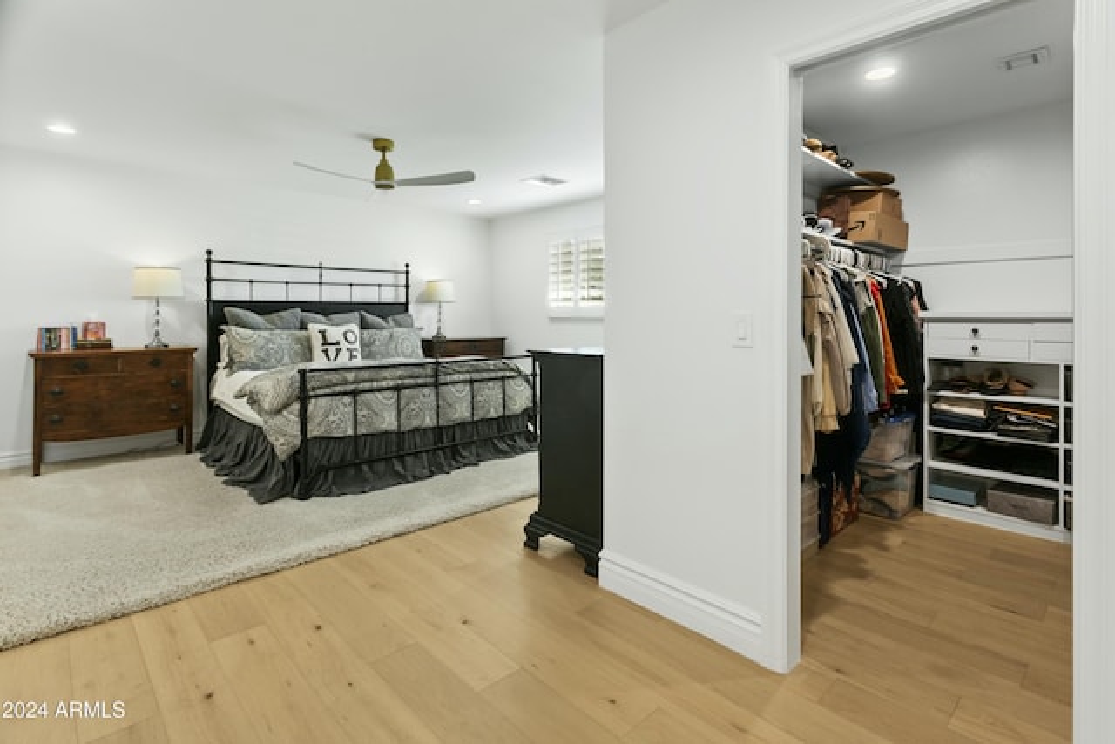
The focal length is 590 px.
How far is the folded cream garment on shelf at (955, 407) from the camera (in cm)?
326.6
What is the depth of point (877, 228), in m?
3.330
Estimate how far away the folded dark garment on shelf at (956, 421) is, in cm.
325.2
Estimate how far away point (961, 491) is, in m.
3.355
